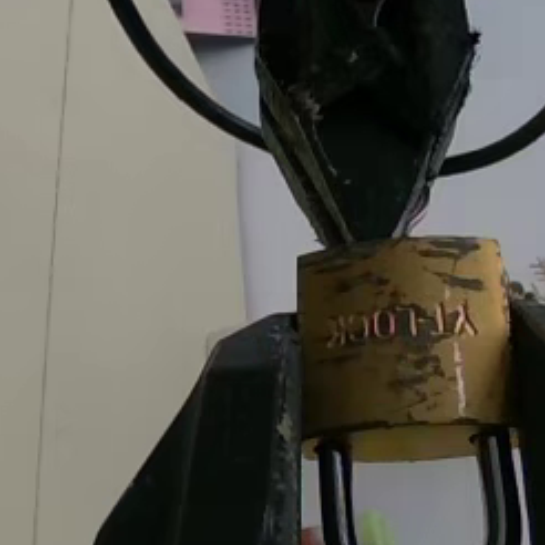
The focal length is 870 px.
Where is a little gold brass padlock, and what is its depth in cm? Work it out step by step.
Pixel: (404, 317)
Opposite edges: (401, 241), (408, 460)
Span in pixels = sqrt((408 - 401)^2 + (460 - 241)^2) = 219 px
True span: about 2.5 cm
Distance = focal length * true span / span in pixels = 870 * 2.5 / 219 = 9.9 cm
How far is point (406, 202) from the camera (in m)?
0.113
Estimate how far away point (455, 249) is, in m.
0.099
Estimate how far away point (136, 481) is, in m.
0.070
